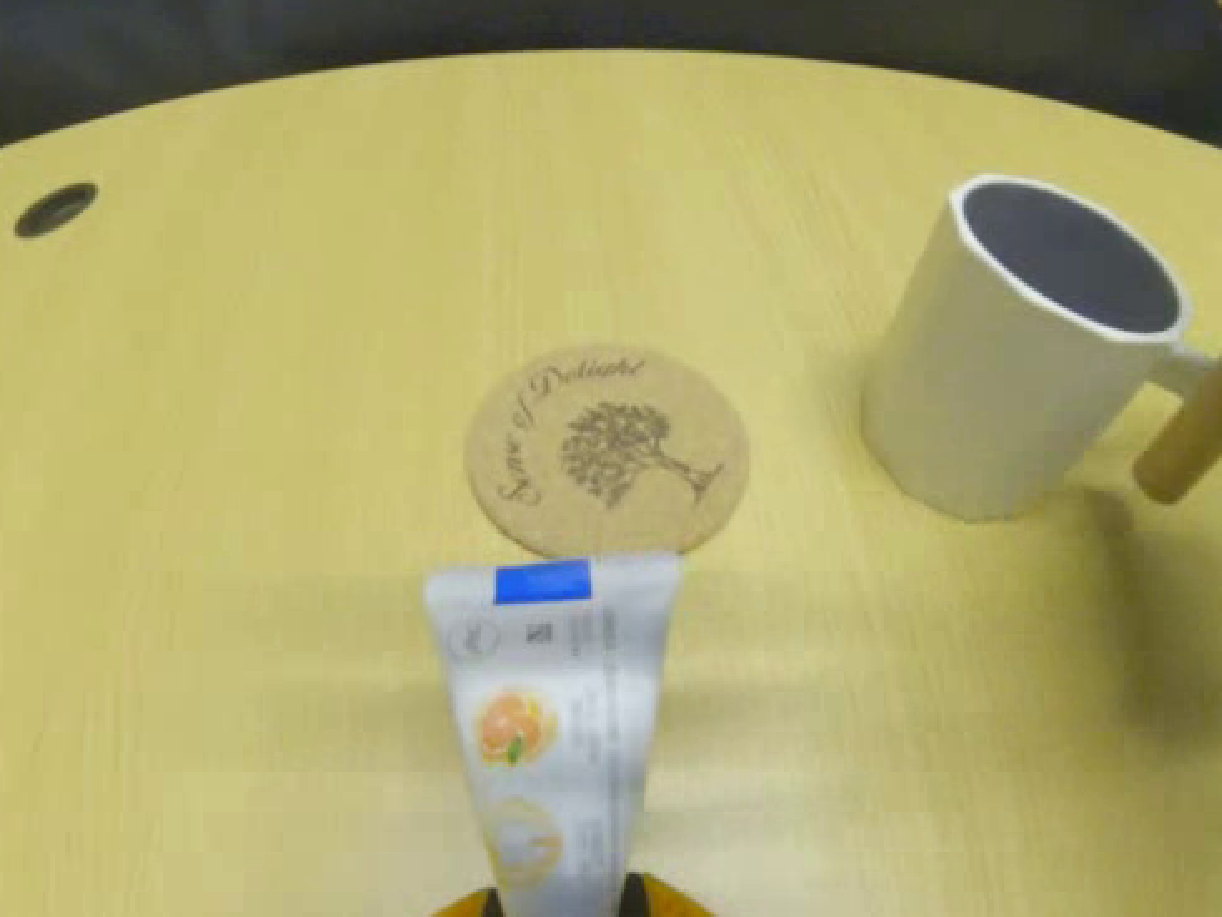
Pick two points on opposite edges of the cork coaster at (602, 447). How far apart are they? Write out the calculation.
True size ≈ 12.2 cm
Edge pixels: (466, 458), (743, 441)
Size in the image = sqrt((743 - 466)^2 + (458 - 441)^2) = 278 px
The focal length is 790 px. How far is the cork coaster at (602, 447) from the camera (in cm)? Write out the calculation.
Depth = focal length * true size / size in the image = 790 * 12.2 / 278 = 34.7 cm
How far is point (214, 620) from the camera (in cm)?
29.6
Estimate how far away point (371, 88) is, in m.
0.538
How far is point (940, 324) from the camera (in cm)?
26.0
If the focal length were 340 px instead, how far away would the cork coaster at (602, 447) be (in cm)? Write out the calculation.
Depth = focal length * true size / size in the image = 340 * 12.2 / 278 = 14.9 cm
